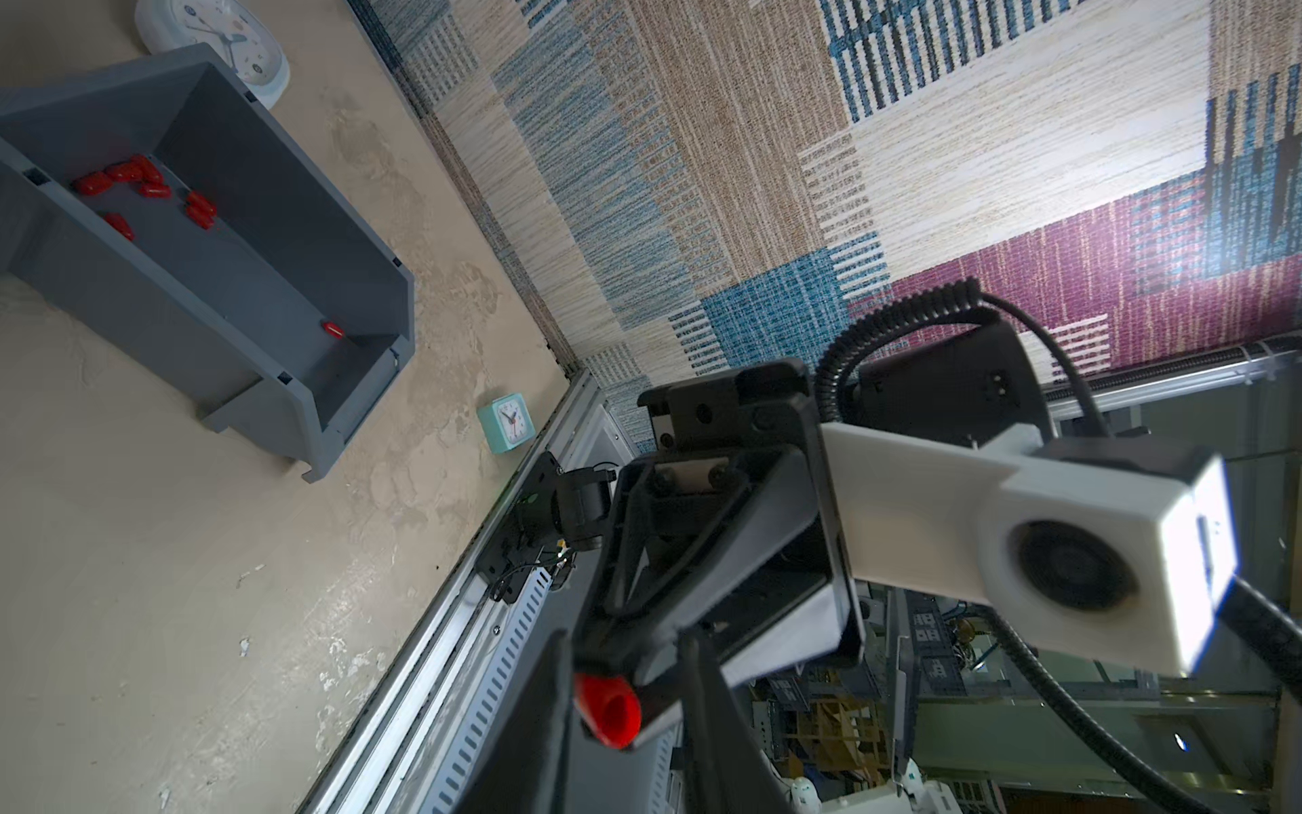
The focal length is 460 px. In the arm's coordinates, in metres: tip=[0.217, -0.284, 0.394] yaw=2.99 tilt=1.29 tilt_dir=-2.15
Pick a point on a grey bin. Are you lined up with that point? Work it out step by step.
Grey bin: pixel (232, 337)
Going straight down, the gripper lands at: (106, 699)
Gap right in the image ≈ -0.050 m (measured in the arm's xy plane; from this camera angle, the point appears right of the landing spot)
Gap up in the image ≈ 0.172 m
Image right, in the arm's axes = (cos(yaw), sin(yaw)) = (cos(2.99), sin(2.99)) = (-0.989, 0.151)
Image up, in the arm's axes = (-sin(yaw), cos(yaw)) = (-0.151, -0.989)
Move = gap right * image right + gap up * image up = -0.050 * (-0.989, 0.151) + 0.172 * (-0.151, -0.989) = (0.023, -0.178) m
Goal = tip + move = (0.217, -0.284) + (0.023, -0.178) = (0.240, -0.462) m
Distance to move = sqrt(0.023^2 + (-0.178)^2) = 0.179 m
Lined up (within 0.02 m)? 0.179 >= 0.02, so no
